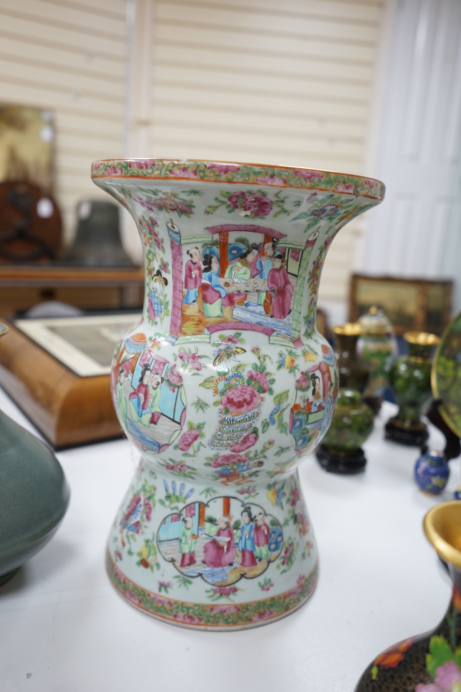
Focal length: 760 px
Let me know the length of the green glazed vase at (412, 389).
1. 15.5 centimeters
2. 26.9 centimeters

1

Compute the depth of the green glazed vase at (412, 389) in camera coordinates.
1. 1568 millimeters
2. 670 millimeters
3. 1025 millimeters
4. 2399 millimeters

3

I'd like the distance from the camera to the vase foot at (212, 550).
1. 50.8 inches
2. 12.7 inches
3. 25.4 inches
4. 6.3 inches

3

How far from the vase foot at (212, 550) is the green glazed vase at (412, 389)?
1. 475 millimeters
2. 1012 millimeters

1

